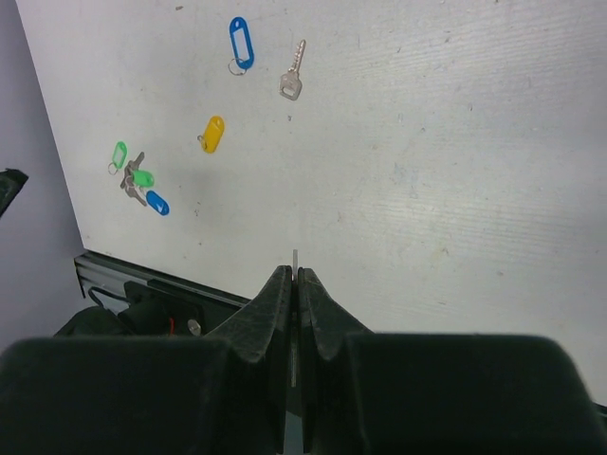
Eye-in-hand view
- the blue tag seen at <239, 30> left or right of hand: Left.
- the blue tag seen at <239, 30> forward separation from the jaw tips along the approach axis: 30.3 cm.
